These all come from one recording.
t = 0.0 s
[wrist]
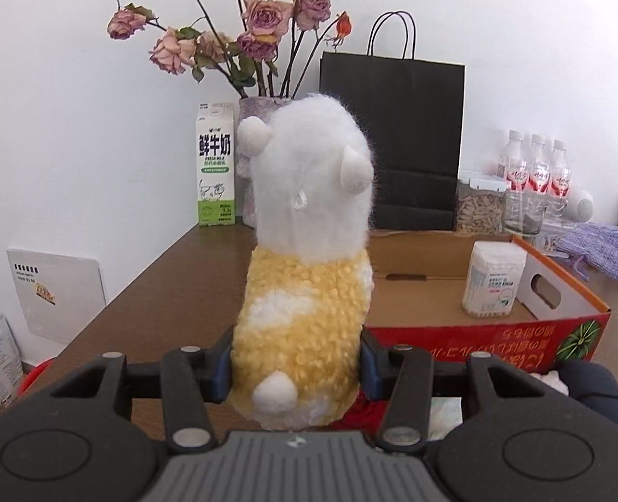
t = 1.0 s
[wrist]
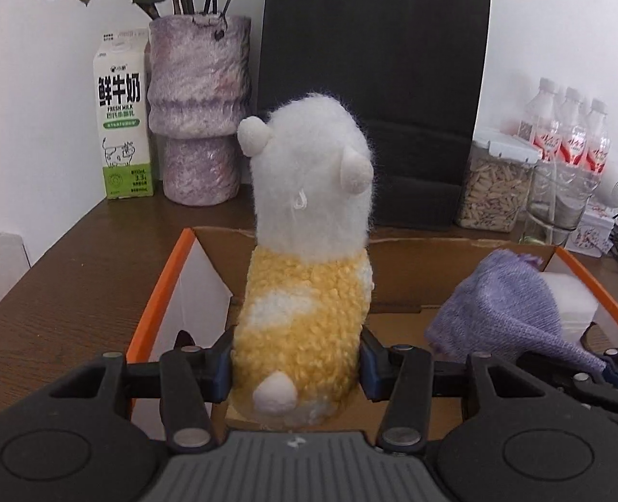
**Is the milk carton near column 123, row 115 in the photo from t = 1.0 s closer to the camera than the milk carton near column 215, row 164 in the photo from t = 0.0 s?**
yes

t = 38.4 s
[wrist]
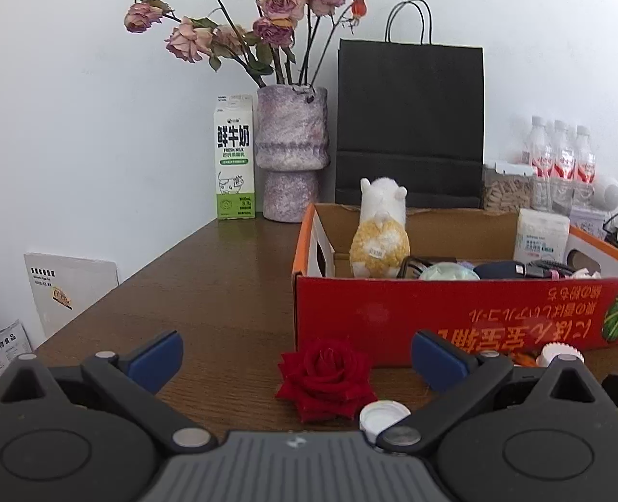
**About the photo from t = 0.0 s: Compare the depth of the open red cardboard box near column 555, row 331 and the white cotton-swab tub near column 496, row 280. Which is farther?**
the white cotton-swab tub

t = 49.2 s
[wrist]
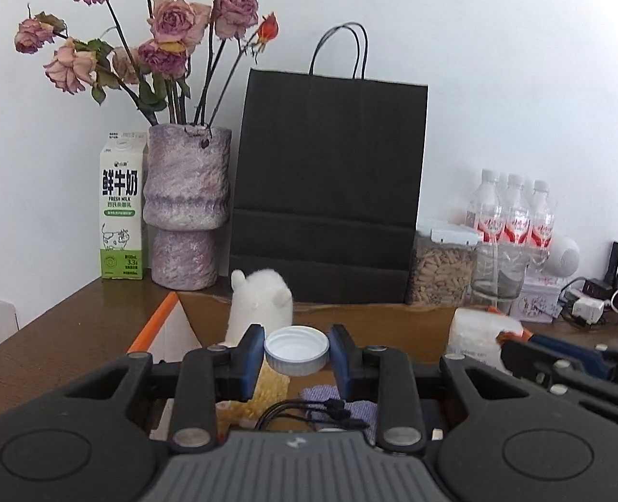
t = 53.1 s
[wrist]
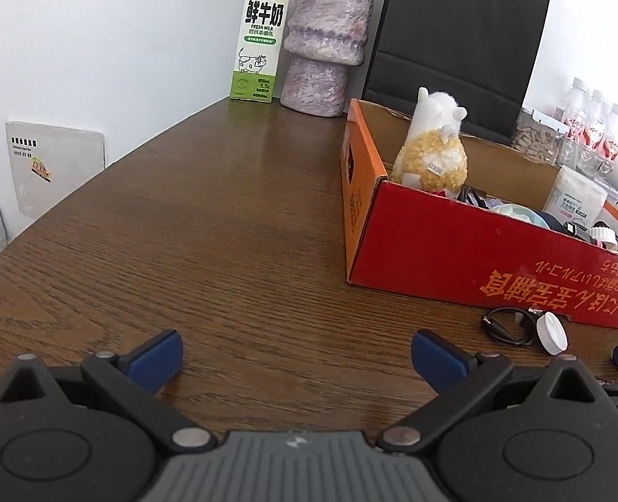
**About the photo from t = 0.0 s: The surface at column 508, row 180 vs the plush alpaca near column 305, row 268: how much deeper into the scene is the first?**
~47.4 cm

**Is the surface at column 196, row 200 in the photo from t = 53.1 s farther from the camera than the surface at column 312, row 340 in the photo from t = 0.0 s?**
yes

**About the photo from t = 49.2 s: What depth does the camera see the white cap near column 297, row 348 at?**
~13.2 cm

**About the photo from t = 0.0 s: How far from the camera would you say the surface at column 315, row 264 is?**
~13.5 cm

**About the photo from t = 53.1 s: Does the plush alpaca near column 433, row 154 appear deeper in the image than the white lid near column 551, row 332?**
yes

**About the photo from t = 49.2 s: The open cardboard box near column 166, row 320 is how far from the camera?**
~27.2 cm

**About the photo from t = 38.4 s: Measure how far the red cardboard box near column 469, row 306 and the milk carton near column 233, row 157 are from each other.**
~51.3 cm

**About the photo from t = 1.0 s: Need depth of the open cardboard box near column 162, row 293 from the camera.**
~18.8 cm

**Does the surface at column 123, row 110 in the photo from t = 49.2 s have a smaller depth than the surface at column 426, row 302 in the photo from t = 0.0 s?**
no

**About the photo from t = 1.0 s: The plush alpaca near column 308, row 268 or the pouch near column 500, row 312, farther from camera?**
the pouch

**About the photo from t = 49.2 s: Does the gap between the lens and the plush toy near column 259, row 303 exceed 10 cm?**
yes

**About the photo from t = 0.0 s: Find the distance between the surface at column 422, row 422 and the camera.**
~6.5 cm

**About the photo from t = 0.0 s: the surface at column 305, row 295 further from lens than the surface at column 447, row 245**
no

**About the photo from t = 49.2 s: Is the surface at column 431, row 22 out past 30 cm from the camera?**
yes

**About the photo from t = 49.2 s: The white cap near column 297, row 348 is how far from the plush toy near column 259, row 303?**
~13.9 cm

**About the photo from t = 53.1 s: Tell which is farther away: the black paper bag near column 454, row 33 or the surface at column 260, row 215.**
the black paper bag near column 454, row 33

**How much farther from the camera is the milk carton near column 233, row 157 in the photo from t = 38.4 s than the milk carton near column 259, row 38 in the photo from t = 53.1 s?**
12.3 cm

